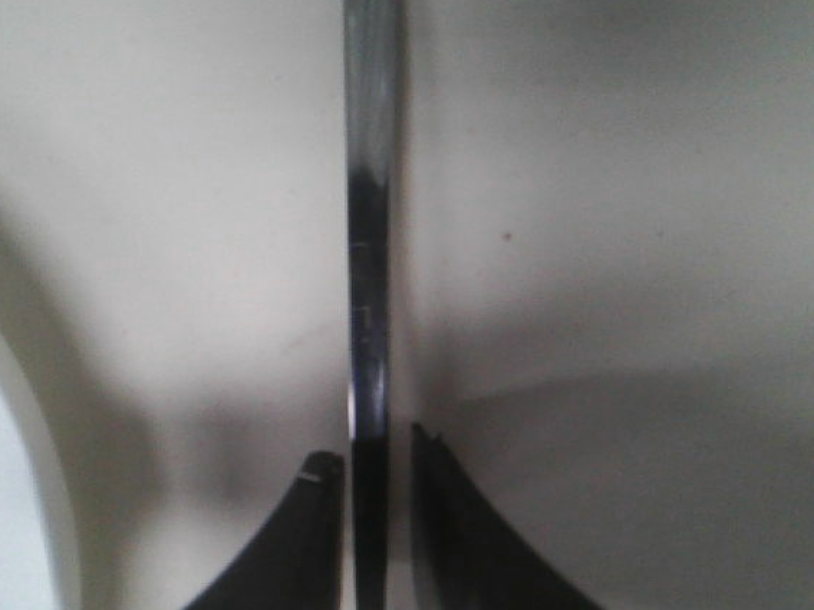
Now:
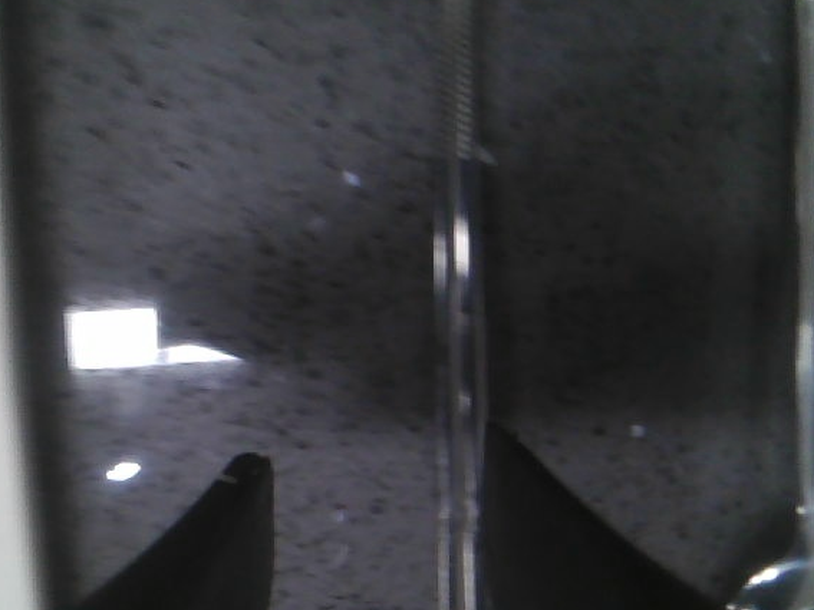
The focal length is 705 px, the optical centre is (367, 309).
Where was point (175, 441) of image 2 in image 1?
out of view
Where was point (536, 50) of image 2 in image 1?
out of view
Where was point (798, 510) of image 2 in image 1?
out of view
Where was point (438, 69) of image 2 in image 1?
out of view
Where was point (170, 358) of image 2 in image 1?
out of view
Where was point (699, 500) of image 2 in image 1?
out of view
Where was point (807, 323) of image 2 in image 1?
out of view
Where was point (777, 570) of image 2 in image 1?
out of view
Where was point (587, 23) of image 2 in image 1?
out of view
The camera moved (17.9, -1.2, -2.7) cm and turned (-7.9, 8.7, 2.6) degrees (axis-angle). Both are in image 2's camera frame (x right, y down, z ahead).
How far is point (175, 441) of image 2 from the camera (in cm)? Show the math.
Same point in image 1: out of view, so can't triangulate
Depth ≈ 16.5 cm
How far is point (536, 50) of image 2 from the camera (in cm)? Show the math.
Same point in image 1: out of view, so can't triangulate
Depth ≈ 14.9 cm
